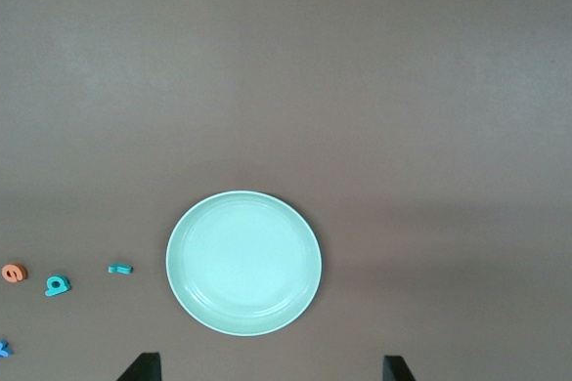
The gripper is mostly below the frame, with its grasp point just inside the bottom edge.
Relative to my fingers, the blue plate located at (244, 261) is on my left.
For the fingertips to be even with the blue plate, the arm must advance 33.9cm.
